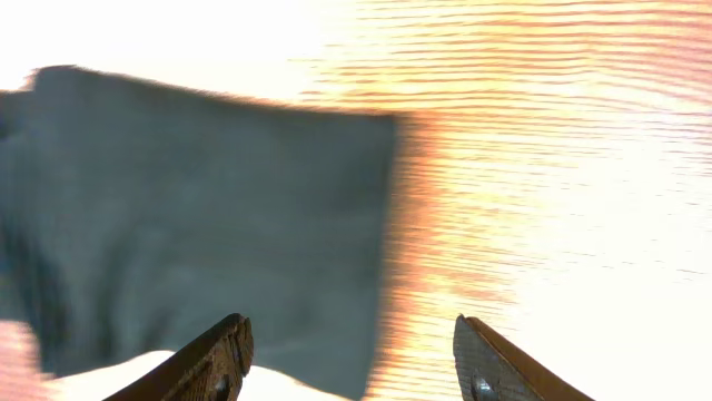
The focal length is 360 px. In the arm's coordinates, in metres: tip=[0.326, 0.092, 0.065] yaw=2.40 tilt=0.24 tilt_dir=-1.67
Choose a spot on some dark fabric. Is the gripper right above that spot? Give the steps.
Dark fabric: at (194, 204)
Spot straight below the gripper: (377, 236)
Error right in the picture ≈ -0.093 m
Error up in the picture ≈ 0.011 m
Picture right, in the arm's axes = (cos(yaw), sin(yaw)) = (cos(2.40), sin(2.40)) = (-0.737, 0.675)
Picture up, in the arm's axes = (-sin(yaw), cos(yaw)) = (-0.675, -0.737)
Move = error right · picture right + error up · picture up = -0.093 · (-0.737, 0.675) + 0.011 · (-0.675, -0.737) = (0.061, -0.071) m
New position = tip + move = (0.326, 0.092) + (0.061, -0.071) = (0.387, 0.021) m
Length of the move = √(0.061² + (-0.071)²) = 0.094 m
Lined up (within 0.02 m)? 0.094 ≥ 0.02, so no
